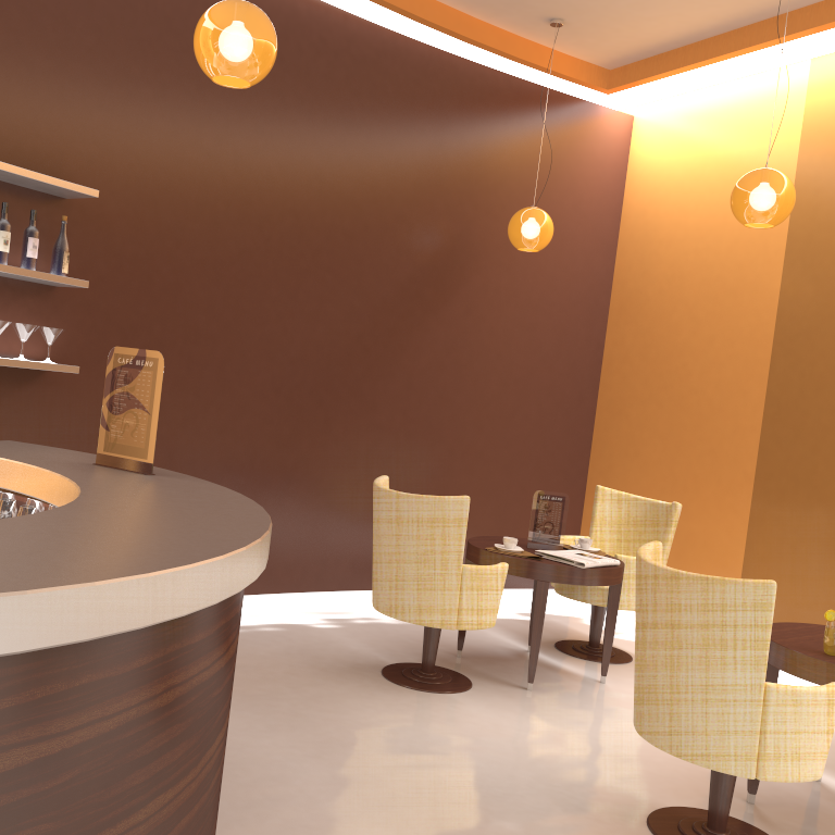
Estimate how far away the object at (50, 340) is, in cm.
476.5
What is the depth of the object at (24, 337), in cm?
463.7
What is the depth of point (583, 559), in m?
5.204
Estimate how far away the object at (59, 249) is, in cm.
474.1
